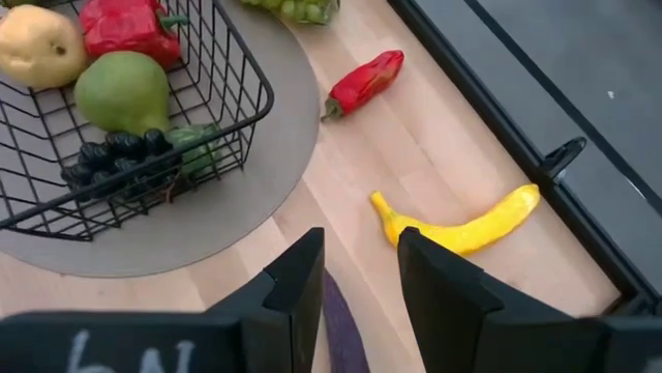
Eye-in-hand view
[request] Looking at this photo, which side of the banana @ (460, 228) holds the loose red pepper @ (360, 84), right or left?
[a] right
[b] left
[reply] b
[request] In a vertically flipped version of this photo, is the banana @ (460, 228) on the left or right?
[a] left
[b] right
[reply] b
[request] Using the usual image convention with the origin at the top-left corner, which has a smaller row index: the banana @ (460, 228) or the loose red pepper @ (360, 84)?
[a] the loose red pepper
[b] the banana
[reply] a
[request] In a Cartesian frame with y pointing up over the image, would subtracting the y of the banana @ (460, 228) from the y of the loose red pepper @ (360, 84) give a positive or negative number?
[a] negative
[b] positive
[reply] b
